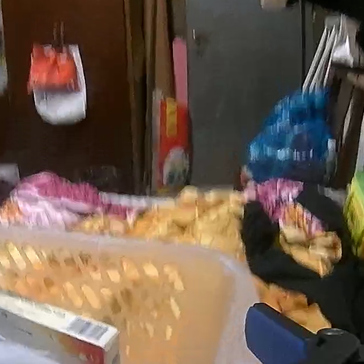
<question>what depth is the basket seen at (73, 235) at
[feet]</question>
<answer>~1 foot</answer>
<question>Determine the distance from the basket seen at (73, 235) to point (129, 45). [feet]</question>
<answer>~7 feet</answer>
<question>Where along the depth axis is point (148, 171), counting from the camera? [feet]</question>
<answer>~8 feet</answer>
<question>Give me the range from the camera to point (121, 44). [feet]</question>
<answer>~7 feet</answer>
